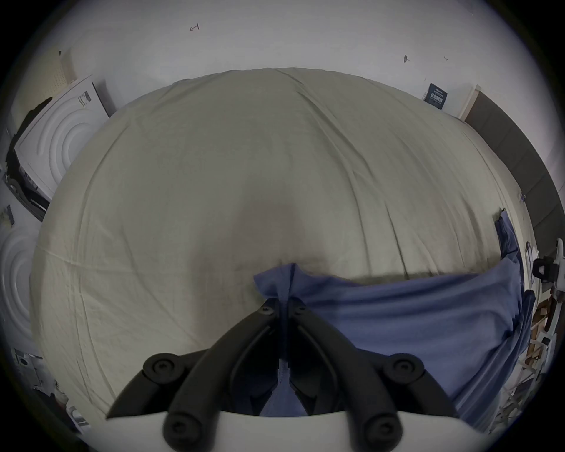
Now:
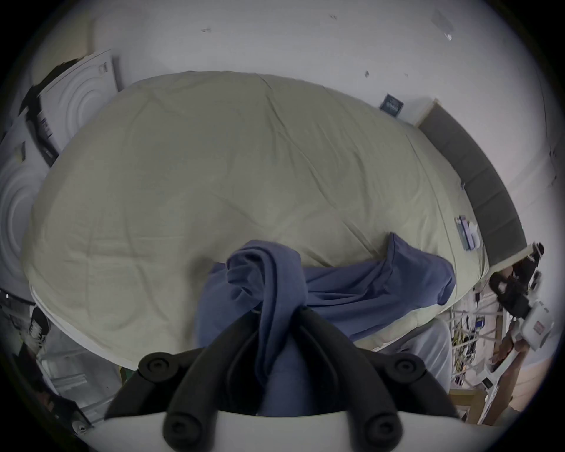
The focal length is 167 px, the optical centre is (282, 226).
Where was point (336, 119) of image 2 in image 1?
[417, 133]
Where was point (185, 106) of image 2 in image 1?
[170, 134]
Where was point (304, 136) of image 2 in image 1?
[407, 187]
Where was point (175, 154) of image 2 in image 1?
[147, 277]
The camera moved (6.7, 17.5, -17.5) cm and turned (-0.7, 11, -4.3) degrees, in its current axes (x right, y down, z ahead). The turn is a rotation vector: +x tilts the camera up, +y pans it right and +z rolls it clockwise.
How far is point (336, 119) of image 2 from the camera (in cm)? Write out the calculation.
Match in image 1: (417, 133)
Lens distortion: too large to triangulate
Estimated depth ≈ 46.1 cm
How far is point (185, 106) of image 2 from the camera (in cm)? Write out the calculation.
Match in image 1: (170, 134)
Lens distortion: too large to triangulate
Estimated depth ≈ 34.4 cm
